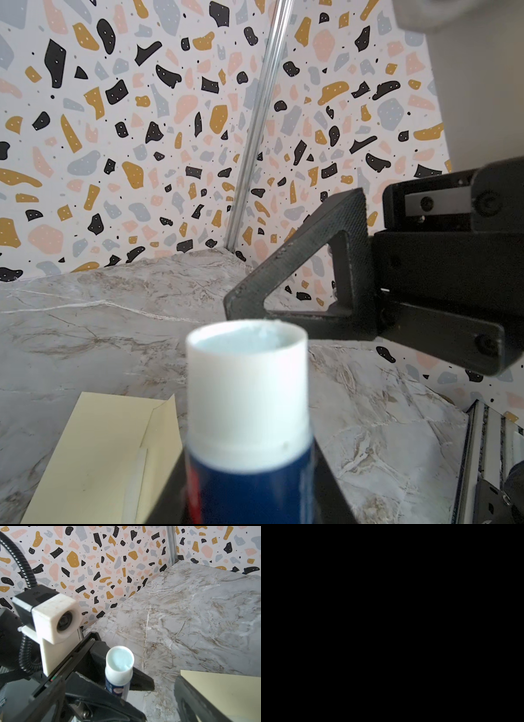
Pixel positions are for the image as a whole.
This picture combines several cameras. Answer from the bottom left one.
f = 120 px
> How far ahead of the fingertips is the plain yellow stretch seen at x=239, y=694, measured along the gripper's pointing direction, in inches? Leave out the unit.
4.1
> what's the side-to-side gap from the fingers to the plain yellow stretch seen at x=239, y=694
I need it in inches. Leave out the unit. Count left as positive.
-10.9
